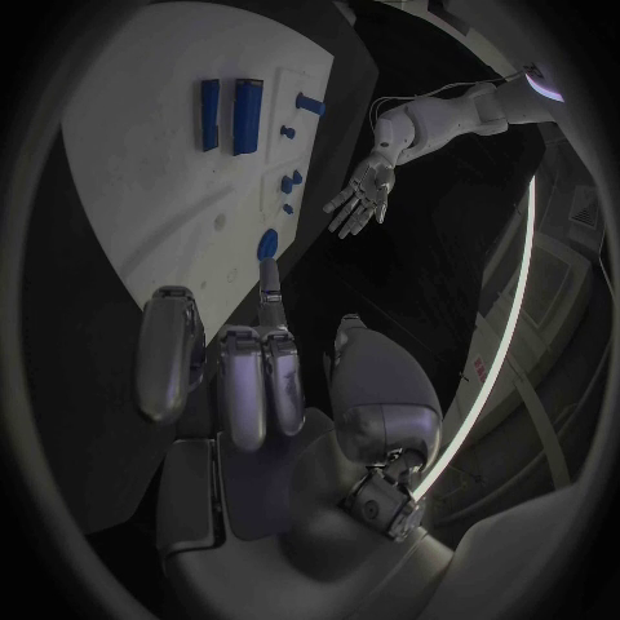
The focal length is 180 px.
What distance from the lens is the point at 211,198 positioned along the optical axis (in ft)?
0.56

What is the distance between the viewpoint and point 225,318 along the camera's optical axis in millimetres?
346

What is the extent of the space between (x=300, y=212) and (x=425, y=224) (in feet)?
2.07

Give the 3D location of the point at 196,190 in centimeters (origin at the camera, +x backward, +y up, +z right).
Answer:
(-15.1, 10.4, -11.9)

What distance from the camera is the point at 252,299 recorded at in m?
0.44

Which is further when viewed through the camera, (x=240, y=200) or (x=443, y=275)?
(x=443, y=275)

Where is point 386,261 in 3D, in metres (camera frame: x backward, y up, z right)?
(-0.807, 0.193, 0.406)

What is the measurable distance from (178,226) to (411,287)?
954mm

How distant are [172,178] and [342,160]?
609 millimetres

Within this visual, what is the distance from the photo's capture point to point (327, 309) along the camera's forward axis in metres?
0.87

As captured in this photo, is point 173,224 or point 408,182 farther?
point 408,182

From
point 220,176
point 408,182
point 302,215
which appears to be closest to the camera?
point 220,176

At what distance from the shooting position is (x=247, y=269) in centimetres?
34.2

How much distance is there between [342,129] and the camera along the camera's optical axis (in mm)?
401

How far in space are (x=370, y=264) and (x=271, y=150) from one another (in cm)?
73.7

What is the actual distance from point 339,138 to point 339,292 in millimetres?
591

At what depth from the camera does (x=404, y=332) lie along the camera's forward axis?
90.9cm

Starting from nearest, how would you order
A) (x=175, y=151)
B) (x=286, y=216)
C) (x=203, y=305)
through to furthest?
(x=175, y=151)
(x=203, y=305)
(x=286, y=216)

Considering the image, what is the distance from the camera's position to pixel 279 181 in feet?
0.92

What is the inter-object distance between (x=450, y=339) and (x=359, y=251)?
2.292 feet

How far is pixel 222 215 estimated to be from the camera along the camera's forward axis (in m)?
0.20

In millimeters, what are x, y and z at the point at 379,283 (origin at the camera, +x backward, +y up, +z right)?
(-871, 110, 387)

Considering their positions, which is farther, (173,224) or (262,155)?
(262,155)
